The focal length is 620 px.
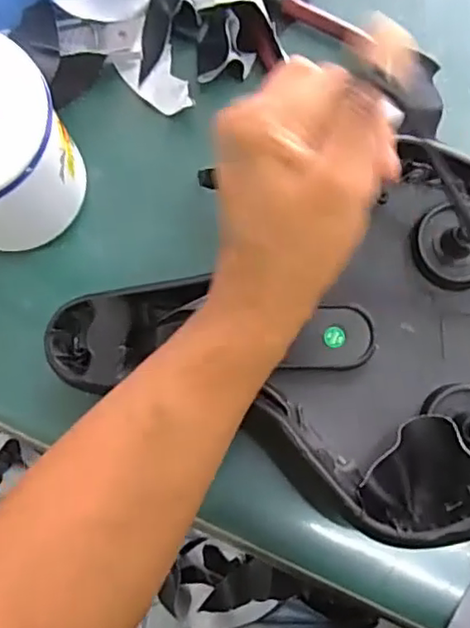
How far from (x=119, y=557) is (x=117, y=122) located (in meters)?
0.247

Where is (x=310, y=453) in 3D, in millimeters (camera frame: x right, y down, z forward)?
(35, 62, 273)

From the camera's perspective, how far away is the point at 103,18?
1.254 ft

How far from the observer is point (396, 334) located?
30.2 centimetres

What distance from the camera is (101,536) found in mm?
242

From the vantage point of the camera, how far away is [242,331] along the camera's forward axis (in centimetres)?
23.8

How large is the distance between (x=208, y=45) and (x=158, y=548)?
285 millimetres

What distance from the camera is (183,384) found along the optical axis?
243mm

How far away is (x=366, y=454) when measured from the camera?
0.283m

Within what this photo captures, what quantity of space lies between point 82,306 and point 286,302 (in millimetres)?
124

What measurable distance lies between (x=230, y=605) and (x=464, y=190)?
1.039 feet

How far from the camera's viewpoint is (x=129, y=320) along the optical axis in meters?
0.311

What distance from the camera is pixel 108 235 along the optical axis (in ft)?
1.220

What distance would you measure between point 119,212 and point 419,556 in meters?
0.257

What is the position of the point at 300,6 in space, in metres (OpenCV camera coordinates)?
(0.041, -0.183, 0.375)

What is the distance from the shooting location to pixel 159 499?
0.250 metres

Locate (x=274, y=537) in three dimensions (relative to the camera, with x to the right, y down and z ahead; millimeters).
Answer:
(23, 121, 335)
